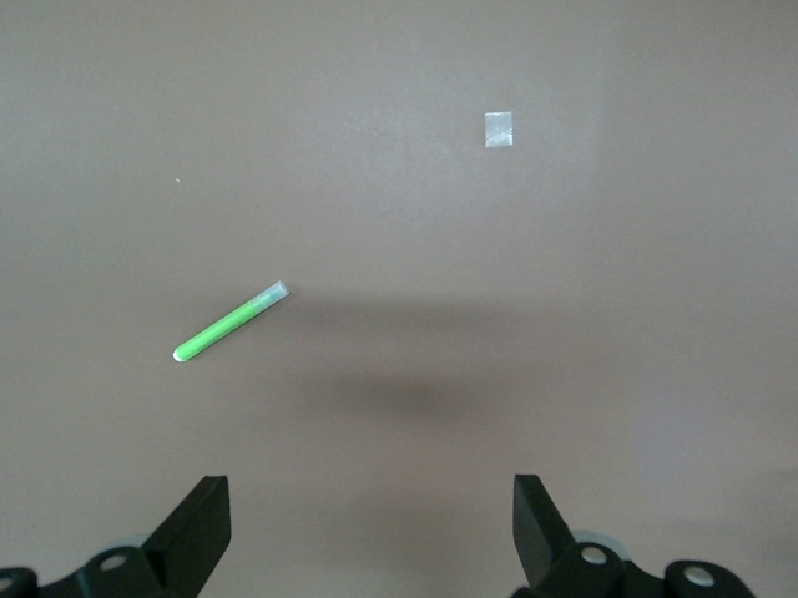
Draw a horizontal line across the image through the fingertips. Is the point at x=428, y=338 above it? Yes.
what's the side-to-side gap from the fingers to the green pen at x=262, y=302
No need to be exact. Left 126 mm.
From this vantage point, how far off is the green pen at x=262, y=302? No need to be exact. 467 mm.
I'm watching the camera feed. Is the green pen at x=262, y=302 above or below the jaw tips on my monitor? Above.
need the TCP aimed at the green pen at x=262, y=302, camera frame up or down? Up.
